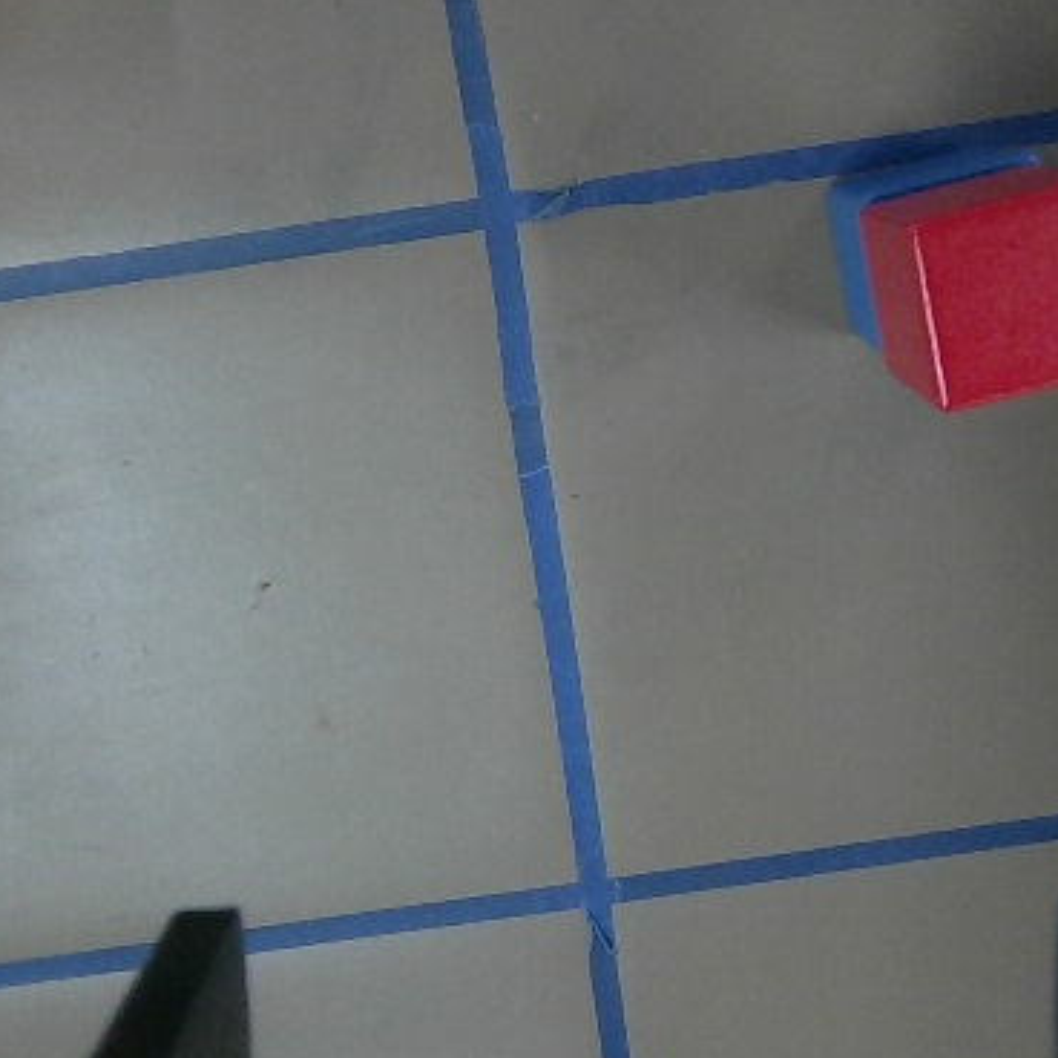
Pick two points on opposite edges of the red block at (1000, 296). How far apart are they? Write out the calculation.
Physical span ≈ 5.6 cm
Edge pixels: (977, 180), (1020, 394)
Span in the image = √((1020 − 977)² + (394 − 180)²) = 218 px
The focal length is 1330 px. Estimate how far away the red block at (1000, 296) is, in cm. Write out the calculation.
Distance = focal length × physical span / span in the image = 1330 × 5.6 / 218 = 34.2 cm
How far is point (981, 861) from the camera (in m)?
0.47
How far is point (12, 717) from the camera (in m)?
0.45
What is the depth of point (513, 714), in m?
0.45
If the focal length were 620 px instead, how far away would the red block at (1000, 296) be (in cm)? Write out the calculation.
Distance = focal length × physical span / span in the image = 620 × 5.6 / 218 = 15.9 cm
